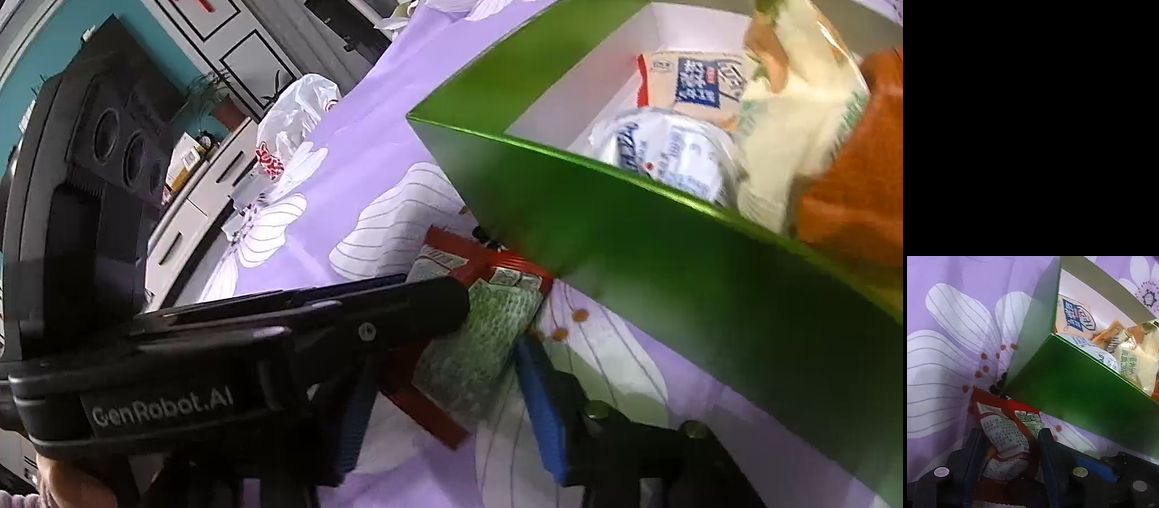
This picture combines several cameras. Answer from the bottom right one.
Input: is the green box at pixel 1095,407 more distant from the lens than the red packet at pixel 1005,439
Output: Yes
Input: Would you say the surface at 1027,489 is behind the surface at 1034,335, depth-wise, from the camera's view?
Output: No
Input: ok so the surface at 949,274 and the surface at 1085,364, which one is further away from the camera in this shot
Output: The surface at 949,274
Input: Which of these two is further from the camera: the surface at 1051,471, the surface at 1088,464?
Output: The surface at 1088,464
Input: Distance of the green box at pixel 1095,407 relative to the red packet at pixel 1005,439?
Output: Around 0.072 meters
